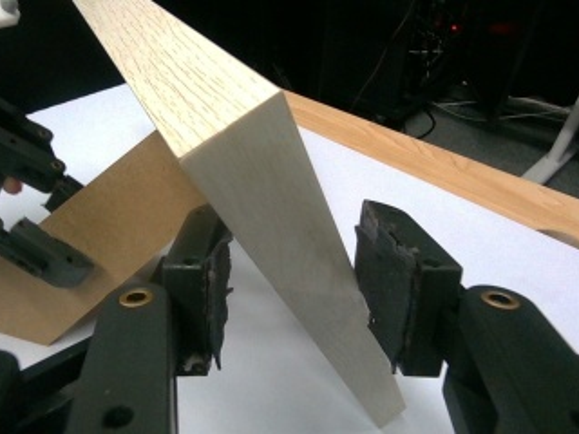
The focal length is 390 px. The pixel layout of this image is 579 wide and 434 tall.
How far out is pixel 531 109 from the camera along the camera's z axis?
1780 millimetres

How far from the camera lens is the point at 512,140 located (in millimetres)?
1667

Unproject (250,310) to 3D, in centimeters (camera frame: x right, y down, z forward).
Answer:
(-2.6, 6.1, 25.8)

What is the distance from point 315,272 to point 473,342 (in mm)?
39

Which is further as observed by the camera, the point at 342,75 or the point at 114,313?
the point at 342,75

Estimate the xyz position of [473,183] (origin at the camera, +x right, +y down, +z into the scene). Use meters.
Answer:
(0.182, -0.033, 0.408)

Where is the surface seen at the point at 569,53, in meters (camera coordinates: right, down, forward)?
(1.115, -0.658, 1.674)

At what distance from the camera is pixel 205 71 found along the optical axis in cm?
8.0

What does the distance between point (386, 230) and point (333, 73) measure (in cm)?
146.9

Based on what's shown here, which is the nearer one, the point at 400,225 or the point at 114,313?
the point at 114,313

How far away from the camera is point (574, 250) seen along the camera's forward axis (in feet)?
1.022

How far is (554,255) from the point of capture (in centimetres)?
30.6

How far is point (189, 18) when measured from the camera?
1.322 metres

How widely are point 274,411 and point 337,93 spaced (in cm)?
145.4

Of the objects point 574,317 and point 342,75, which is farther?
point 342,75

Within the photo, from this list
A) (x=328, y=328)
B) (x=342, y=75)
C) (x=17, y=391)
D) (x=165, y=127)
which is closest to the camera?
(x=17, y=391)

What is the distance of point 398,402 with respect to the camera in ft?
0.652

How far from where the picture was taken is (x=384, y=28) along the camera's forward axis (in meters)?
1.344

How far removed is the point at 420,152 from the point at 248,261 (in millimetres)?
260

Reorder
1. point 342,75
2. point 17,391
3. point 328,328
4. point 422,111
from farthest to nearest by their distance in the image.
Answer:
point 422,111 → point 342,75 → point 328,328 → point 17,391

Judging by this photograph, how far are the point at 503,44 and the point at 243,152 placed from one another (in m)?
1.762

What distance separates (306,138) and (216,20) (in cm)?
118.0

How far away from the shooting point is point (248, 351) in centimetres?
23.5
